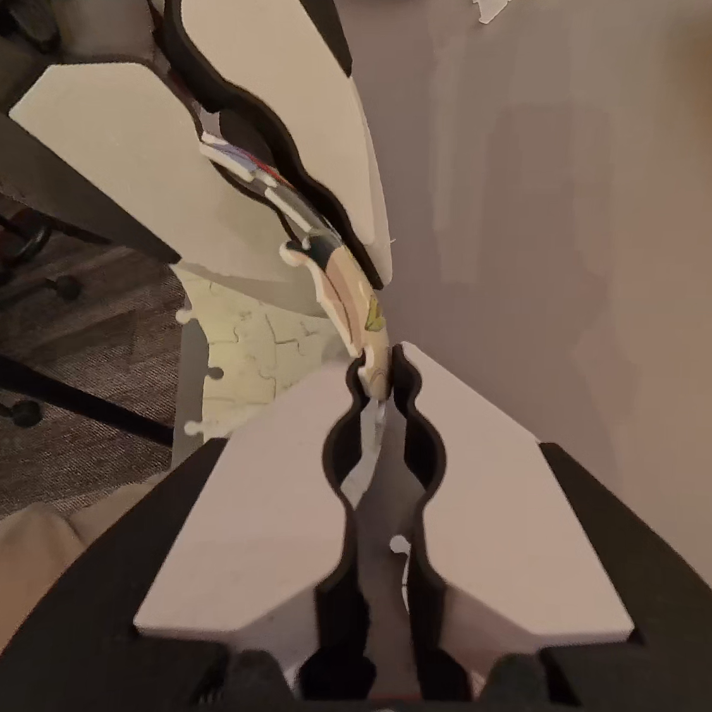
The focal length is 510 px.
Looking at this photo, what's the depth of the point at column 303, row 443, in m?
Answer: 0.094
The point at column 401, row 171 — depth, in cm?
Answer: 25.1
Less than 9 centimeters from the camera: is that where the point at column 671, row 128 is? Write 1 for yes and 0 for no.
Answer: 0
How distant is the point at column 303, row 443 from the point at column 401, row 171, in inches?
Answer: 7.5
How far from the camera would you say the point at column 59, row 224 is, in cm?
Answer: 176.0
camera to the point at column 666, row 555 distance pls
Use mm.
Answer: 69
